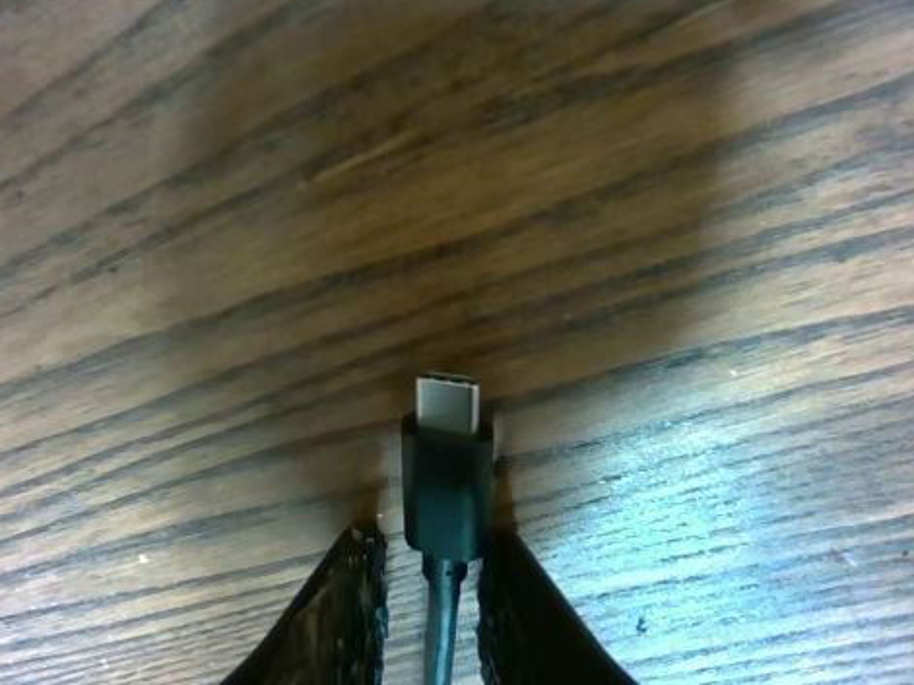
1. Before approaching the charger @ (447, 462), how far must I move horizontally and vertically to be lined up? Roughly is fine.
Right: 0 cm, then up: 2 cm.
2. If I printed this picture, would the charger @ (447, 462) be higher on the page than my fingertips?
Yes.
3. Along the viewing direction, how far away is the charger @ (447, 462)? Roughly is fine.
8 cm.
